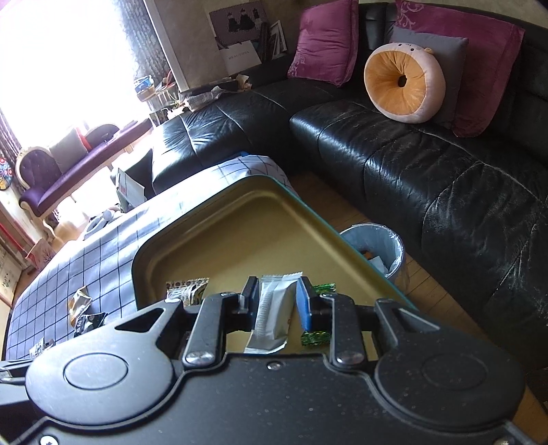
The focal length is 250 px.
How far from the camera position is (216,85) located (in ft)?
5.127

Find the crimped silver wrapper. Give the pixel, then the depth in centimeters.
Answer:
(274, 308), 20.3 centimeters

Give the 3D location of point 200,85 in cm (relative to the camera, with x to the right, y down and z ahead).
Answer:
(-59.8, -107.3, 173.3)

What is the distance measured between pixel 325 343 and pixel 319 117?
0.981 metres

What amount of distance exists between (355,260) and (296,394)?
183 mm

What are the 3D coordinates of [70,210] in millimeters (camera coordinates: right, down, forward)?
(-2366, -139, 2211)

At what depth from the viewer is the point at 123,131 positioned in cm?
200.9

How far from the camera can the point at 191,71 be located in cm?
164.3

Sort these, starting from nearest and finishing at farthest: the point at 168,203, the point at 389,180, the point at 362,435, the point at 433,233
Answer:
the point at 362,435
the point at 168,203
the point at 433,233
the point at 389,180

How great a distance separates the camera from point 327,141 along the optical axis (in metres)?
0.910

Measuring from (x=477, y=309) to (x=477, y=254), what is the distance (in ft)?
0.586

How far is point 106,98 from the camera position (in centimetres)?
202.5

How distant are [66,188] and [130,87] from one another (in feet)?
3.969

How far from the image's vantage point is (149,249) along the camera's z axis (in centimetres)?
28.7

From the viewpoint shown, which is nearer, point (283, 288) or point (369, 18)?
point (283, 288)

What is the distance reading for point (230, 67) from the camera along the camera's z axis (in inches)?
69.29

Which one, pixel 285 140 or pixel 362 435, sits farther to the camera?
pixel 285 140

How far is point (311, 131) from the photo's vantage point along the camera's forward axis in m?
0.999
